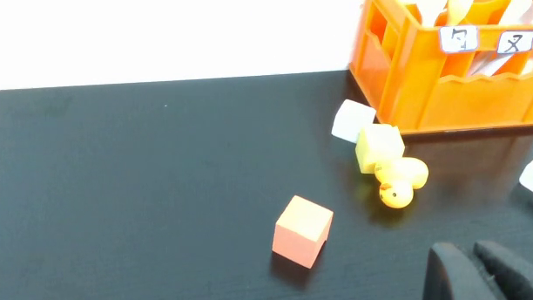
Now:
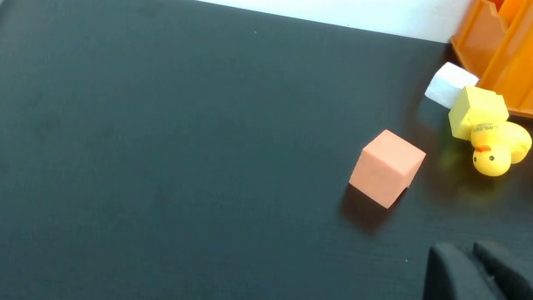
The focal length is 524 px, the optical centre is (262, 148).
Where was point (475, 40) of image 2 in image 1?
[369, 65]
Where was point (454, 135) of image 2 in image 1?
[361, 171]
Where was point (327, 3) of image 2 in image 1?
[228, 59]
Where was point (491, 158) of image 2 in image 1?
[394, 194]
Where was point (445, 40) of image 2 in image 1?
[344, 67]
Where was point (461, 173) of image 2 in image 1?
[372, 206]
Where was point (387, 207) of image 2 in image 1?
[309, 267]
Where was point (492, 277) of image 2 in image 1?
on the gripper
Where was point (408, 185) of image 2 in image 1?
[326, 239]
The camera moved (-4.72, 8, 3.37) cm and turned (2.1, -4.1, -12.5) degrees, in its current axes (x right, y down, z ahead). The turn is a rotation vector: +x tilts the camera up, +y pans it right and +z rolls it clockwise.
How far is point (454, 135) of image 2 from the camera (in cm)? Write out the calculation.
Match in image 1: (361, 171)
Lens distortion: small
With the camera's turn undone = (361, 171) rotated by (-2.1, 4.1, 12.5) degrees = (391, 216)
Disparity in y = 216 - 135 = 81 px
Pixels from centre = 216 - 148 = 68 px
Depth = (focal length × move down - pixels from centre × move ahead) / disparity = (524 × 8 - 68 × 3.37) / 81 = (4192 - 229.16) / 81 = 3962.84 / 81 = 48.9 cm
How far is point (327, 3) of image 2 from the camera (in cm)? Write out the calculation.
Match in image 1: (228, 59)
Lens distortion: small
With the camera's turn undone = (228, 59) rotated by (-2.1, 4.1, 12.5) degrees = (283, 77)
Disparity in y = 77 - 3 = 74 px
Pixels from centre = 77 - 148 = -71 px
Depth = (focal length × move down - pixels from centre × move ahead) / disparity = (524 × 8 - (-71) × 3.37) / 74 = (4192 - (-239.27)) / 74 = 4431.27 / 74 = 59.9 cm
